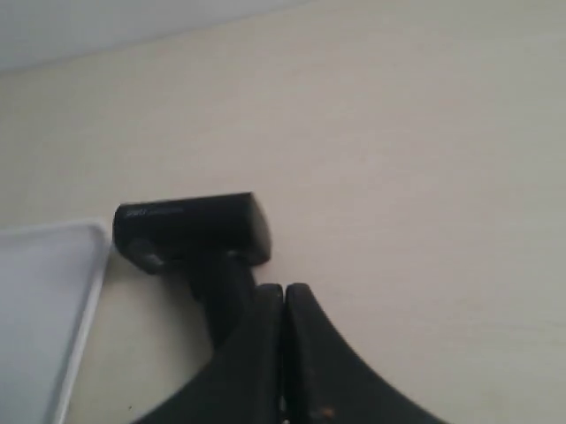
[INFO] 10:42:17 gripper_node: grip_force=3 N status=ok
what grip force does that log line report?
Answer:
3 N
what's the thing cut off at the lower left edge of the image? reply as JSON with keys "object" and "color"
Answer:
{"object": "flat tray-like item with a raised rim", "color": "light grey"}
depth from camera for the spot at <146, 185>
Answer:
40.4 centimeters
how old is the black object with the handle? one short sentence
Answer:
I can't tell its age from a photo.
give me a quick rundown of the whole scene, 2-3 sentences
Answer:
A pale tabletop fills most of the view, with a flat light grey item with a rim partly visible at the lower left. Next to it lies a black T-shaped object with a thick rounded head and a handle. Dark pointed gripper fingers reach in from the bottom, and the right side of the table is clear.
